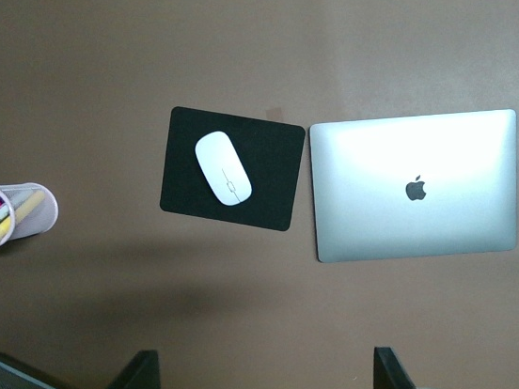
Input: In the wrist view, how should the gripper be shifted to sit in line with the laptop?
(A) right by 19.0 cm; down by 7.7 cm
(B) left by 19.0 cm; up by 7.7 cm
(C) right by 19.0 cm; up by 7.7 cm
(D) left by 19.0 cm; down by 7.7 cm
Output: (C)
